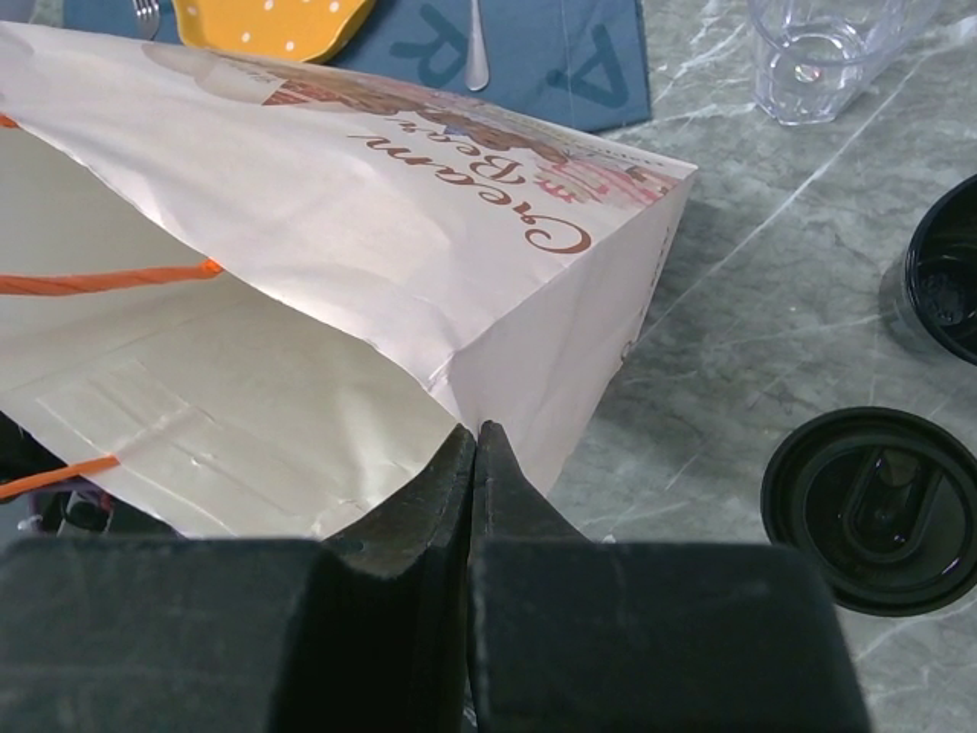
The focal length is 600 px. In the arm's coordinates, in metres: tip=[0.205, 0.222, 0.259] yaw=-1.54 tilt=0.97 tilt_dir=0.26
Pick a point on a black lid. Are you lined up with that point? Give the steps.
Black lid: at (878, 506)
Going straight down, the gripper lands at: (533, 428)
Offset right in the image ≈ 0.122 m
Offset up in the image ≈ -0.034 m
Image right, in the arm's axes = (cos(yaw), sin(yaw)) = (cos(-1.54), sin(-1.54)) = (0.031, -1.000)
Image up, in the arm's axes = (-sin(yaw), cos(yaw)) = (1.000, 0.031)
Move = offset right · image right + offset up · image up = 0.122 · (0.031, -1.000) + (-0.034) · (1.000, 0.031) = (-0.030, -0.123) m
Goal = tip + move = (0.205, 0.222) + (-0.030, -0.123) = (0.175, 0.099) m
Distance to move = √((-0.030)² + (-0.123)²) = 0.127 m
Lined up (within 0.02 m)? 0.127 ≥ 0.02, so no
